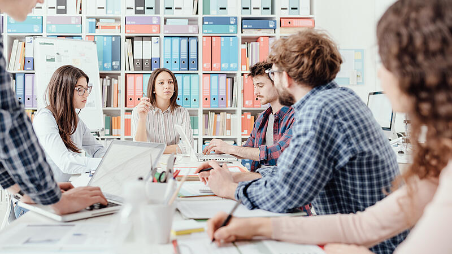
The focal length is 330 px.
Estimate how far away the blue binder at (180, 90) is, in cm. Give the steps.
Edge pixels: (178, 74), (179, 105)
True size ≈ 33.1 cm
Size in the image = sqrt((179 - 178)^2 + (105 - 74)^2) = 31 px
Depth = focal length * true size / size in the image = 330 * 33.1 / 31 = 352.4 cm
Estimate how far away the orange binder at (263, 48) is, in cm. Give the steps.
Edge pixels: (262, 36), (263, 61)
True size ≈ 26.4 cm
Size in the image = sqrt((263 - 262)^2 + (61 - 36)^2) = 25 px
Depth = focal length * true size / size in the image = 330 * 26.4 / 25 = 348.5 cm
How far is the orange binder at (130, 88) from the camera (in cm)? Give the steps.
Edge pixels: (130, 74), (130, 107)
True size ≈ 35.5 cm
Size in the image = 107 - 74 = 33 px
Depth = focal length * true size / size in the image = 330 * 35.5 / 33 = 355.0 cm
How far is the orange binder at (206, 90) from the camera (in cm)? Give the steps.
Edge pixels: (206, 74), (206, 107)
True size ≈ 36.5 cm
Size in the image = 107 - 74 = 33 px
Depth = focal length * true size / size in the image = 330 * 36.5 / 33 = 365.0 cm
